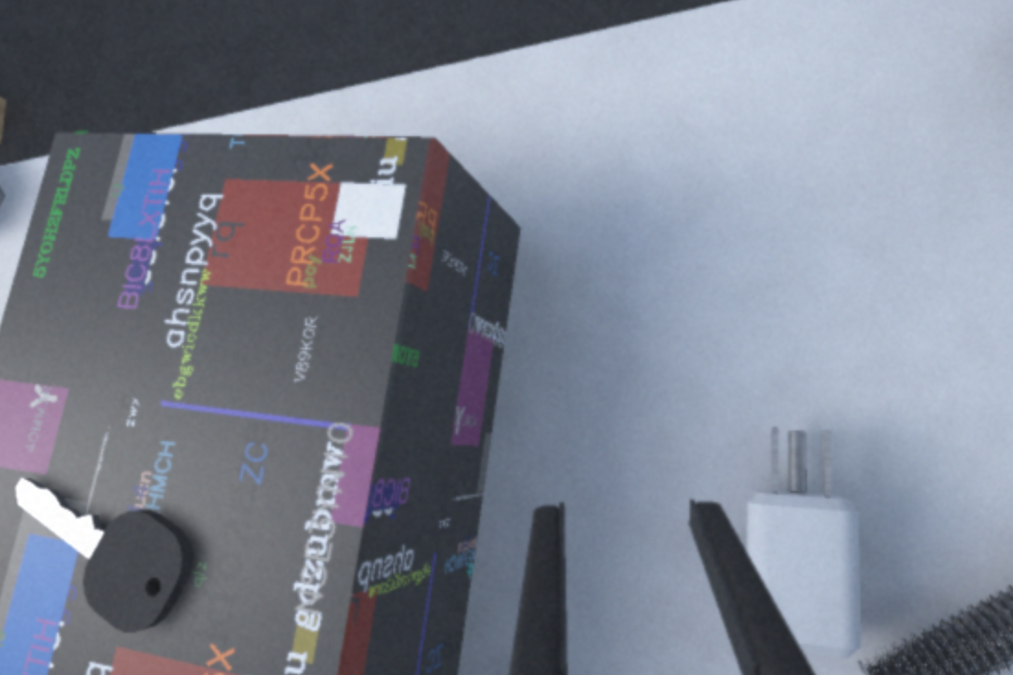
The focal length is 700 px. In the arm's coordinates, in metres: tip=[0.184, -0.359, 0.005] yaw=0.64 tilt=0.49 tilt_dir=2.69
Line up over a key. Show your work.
Key: at (120, 558)
Spot straight below the gripper: (676, 489)
Gap right in the picture ≈ -0.116 m
Gap up in the picture ≈ -0.011 m
Picture right, in the arm's axes = (cos(yaw), sin(yaw)) = (cos(0.64), sin(0.64)) = (0.802, 0.597)
Picture up, in the arm's axes = (-sin(yaw), cos(yaw)) = (-0.597, 0.802)
Move = gap right × picture right + gap up × picture up = -0.116 × (0.802, 0.597) + (-0.011) × (-0.597, 0.802) = (-0.086, -0.078) m
Goal = tip + move = (0.184, -0.359) + (-0.086, -0.078) = (0.098, -0.437) m
Distance to move = √((-0.086)² + (-0.078)²) = 0.116 m
Already lined up (within 0.02 m)? 0.116 ≥ 0.02, so no
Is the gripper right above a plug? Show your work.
Plug: at (808, 552)
Spot straight below the gripper: (676, 489)
Gap right in the picture ≈ 0.033 m
Gap up in the picture ≈ -0.014 m
Picture right, in the arm's axes = (cos(yaw), sin(yaw)) = (cos(0.64), sin(0.64)) = (0.802, 0.597)
Picture up, in the arm's axes = (-sin(yaw), cos(yaw)) = (-0.597, 0.802)
Move = gap right × picture right + gap up × picture up = 0.033 × (0.802, 0.597) + (-0.014) × (-0.597, 0.802) = (0.035, 0.008) m
Goal = tip + move = (0.184, -0.359) + (0.035, 0.008) = (0.219, -0.351) m
Distance to move = √(0.035² + 0.008²) = 0.036 m
Lined up (within 0.02 m)? 0.036 ≥ 0.02, so no
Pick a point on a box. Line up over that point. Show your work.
Box: at (250, 423)
Spot straight below the gripper: (676, 489)
Gap right in the picture ≈ -0.088 m
Gap up in the picture ≈ 0.018 m
Picture right, in the arm's axes = (cos(yaw), sin(yaw)) = (cos(0.64), sin(0.64)) = (0.802, 0.597)
Picture up, in the arm's axes = (-sin(yaw), cos(yaw)) = (-0.597, 0.802)
Move = gap right × picture right + gap up × picture up = -0.088 × (0.802, 0.597) + 0.018 × (-0.597, 0.802) = (-0.081, -0.038) m
Goal = tip + move = (0.184, -0.359) + (-0.081, -0.038) = (0.103, -0.397) m
Distance to move = √((-0.081)² + (-0.038)²) = 0.089 m
Already lined up (within 0.02 m)? 0.089 ≥ 0.02, so no
